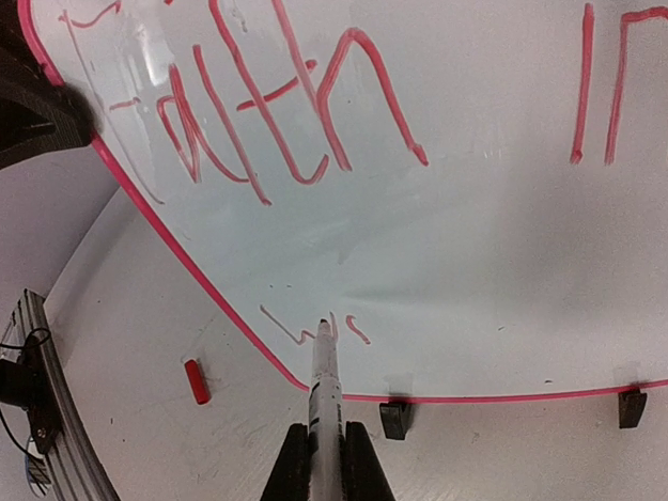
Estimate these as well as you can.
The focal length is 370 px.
i need the depth for the surface at (515, 156)
Options: 0.042 m | 0.062 m | 0.136 m | 0.092 m
Answer: 0.092 m
depth check: the surface at (466, 129) beyond the surface at (540, 412)?
Options: Yes | No
Answer: No
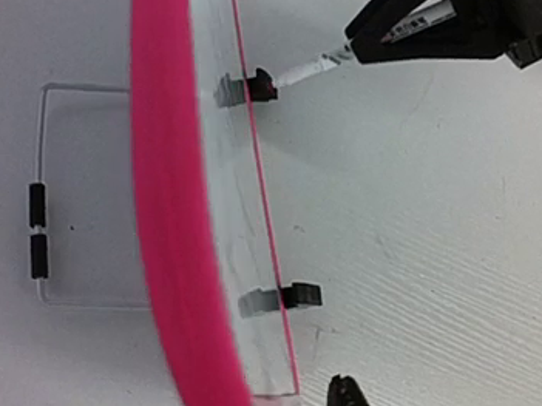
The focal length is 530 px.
i need the depth for the surface at (440, 10)
Options: 0.249 m | 0.519 m
Answer: 0.249 m
